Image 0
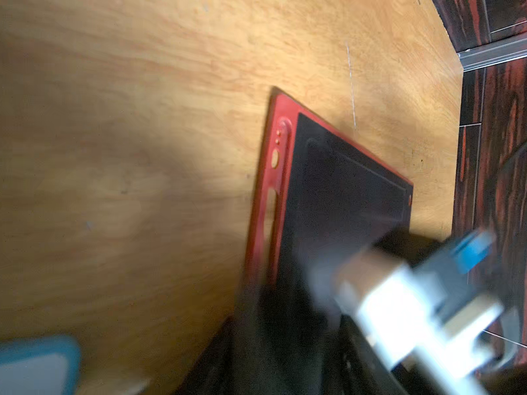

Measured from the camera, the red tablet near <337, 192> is 14 cm away.
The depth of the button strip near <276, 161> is 11 cm.
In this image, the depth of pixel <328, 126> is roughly 13 cm.
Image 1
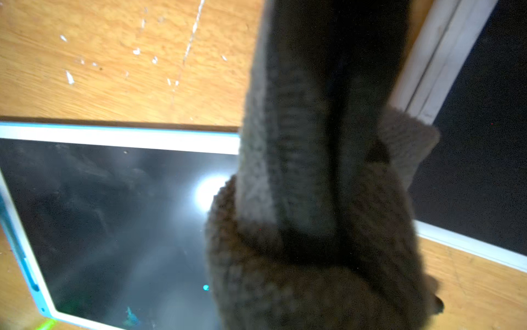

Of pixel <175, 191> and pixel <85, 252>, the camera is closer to pixel <175, 191>.
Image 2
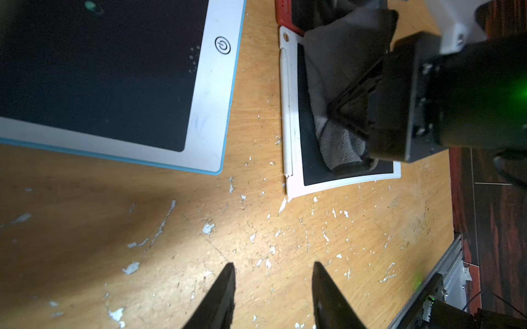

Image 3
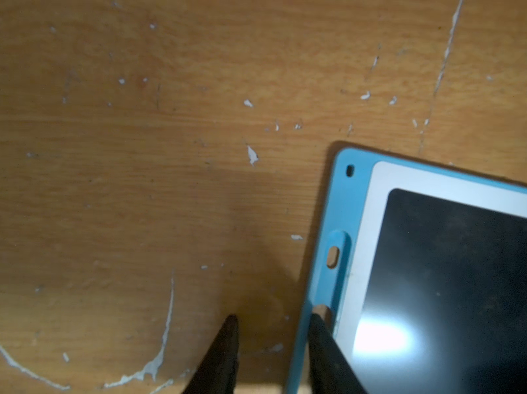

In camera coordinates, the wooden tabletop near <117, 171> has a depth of 10 cm.
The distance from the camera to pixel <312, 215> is 9 cm.
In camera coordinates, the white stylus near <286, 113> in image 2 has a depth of 18 cm.
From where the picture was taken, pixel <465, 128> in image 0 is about 49 cm away.
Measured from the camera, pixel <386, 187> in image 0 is 20 cm away.
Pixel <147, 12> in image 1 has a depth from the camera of 10 cm.
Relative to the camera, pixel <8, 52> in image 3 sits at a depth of 9 cm.
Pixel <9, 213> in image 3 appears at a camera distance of 10 cm.
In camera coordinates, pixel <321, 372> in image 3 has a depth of 8 cm.
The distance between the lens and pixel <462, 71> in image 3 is 9 cm.
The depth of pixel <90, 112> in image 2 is 11 cm.
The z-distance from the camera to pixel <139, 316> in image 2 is 12 cm.
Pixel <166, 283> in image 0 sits 8 cm from the camera.
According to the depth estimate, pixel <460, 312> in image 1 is 11 cm from the camera.
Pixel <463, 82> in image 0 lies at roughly 49 cm from the camera.
